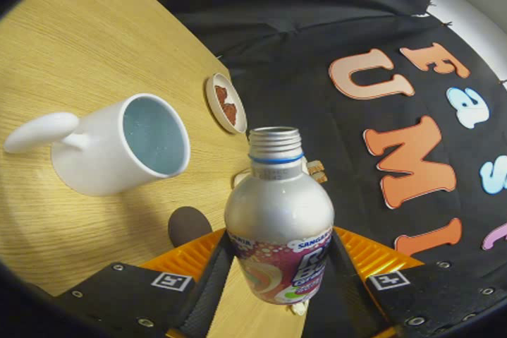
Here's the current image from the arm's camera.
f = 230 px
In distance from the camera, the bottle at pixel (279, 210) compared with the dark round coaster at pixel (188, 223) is closer.
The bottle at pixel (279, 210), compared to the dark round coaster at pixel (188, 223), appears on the right side in the image.
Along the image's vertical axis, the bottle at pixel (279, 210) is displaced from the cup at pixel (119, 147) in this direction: down.
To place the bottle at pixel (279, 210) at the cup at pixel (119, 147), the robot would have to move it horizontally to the left in the image.
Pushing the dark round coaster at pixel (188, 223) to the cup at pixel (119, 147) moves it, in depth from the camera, closer
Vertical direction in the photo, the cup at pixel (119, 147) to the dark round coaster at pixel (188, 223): down.
